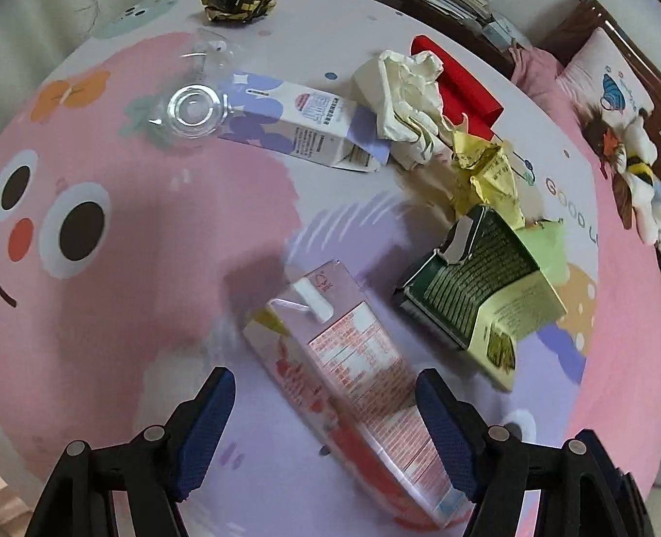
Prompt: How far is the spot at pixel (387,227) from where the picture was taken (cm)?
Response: 17.2 cm.

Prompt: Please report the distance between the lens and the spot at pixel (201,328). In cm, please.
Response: 13.7 cm.

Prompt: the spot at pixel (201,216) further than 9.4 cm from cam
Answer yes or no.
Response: Yes.

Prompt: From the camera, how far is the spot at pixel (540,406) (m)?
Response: 0.173 m.

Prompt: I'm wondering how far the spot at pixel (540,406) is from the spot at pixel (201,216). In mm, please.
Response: 268 mm.

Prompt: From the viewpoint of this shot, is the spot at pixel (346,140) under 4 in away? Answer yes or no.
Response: No.

